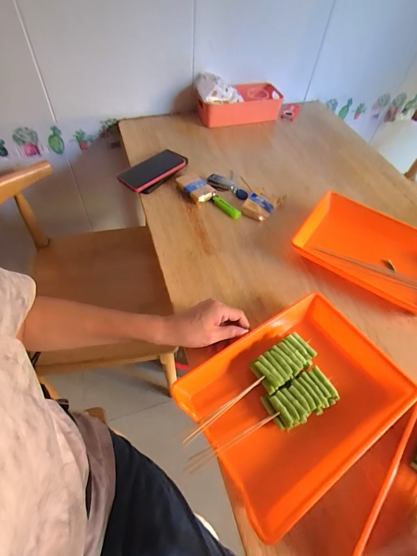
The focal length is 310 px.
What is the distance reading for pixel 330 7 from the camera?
708mm

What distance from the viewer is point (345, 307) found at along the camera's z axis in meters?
0.553

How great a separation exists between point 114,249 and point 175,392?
2.195 ft

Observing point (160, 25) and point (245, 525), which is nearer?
point (245, 525)

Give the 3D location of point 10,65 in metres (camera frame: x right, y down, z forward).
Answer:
(-0.395, -0.425, 0.615)

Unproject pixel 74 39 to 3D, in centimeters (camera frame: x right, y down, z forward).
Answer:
(-23.5, -41.7, 53.9)

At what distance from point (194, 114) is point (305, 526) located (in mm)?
894

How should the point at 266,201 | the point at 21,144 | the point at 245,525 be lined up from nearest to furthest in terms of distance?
1. the point at 245,525
2. the point at 266,201
3. the point at 21,144

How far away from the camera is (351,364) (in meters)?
0.467

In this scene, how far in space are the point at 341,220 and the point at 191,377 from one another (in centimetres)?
48.2

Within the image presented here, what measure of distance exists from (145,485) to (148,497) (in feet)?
0.060

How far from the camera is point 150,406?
1.091m

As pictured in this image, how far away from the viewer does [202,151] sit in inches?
29.42

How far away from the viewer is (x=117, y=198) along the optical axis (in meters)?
1.031

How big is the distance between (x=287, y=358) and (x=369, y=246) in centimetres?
38.4

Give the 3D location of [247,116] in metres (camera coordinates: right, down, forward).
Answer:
(0.105, -0.436, 0.834)

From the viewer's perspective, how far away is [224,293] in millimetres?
549

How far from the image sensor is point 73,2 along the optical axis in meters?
0.462

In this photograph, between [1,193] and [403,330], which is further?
[1,193]

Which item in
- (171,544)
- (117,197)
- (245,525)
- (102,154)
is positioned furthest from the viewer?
(117,197)

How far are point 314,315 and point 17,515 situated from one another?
1.437 feet

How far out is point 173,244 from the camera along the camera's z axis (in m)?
0.603
